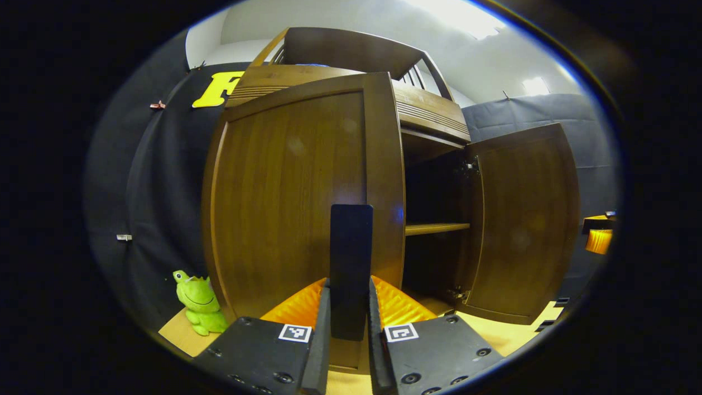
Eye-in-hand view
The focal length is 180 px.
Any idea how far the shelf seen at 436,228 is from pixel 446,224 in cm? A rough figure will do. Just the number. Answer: 9
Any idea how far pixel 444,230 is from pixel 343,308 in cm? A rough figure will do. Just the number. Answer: 31
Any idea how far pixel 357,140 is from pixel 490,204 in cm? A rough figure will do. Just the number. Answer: 35
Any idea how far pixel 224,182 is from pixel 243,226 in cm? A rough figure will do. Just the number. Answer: 8
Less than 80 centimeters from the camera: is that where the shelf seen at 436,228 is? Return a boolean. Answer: true
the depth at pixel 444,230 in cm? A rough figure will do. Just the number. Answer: 34
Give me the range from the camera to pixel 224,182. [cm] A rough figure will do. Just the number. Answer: 21
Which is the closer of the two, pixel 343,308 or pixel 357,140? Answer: pixel 343,308
